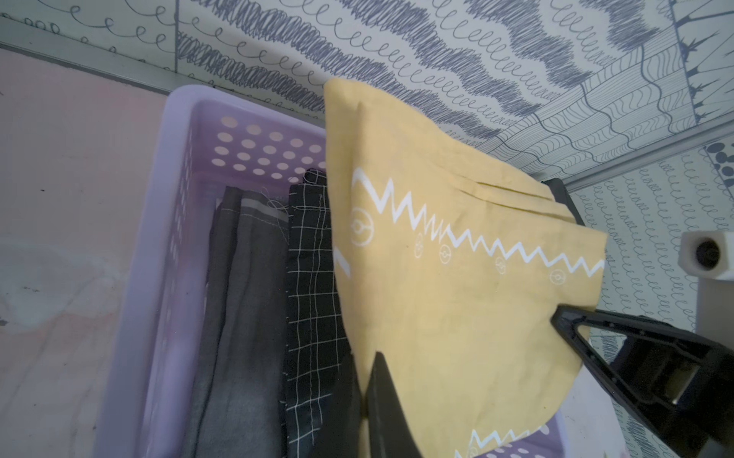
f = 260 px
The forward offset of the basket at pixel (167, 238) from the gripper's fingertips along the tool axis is 3.8 cm.
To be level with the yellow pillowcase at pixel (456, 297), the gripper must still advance 6.1 cm.
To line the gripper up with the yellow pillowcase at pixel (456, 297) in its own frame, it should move 5.7 cm to the right and 2.2 cm down.
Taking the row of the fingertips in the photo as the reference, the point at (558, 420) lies below it.
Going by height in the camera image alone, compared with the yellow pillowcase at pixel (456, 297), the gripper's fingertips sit lower.
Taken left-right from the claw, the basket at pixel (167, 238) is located 8.8 cm to the left.
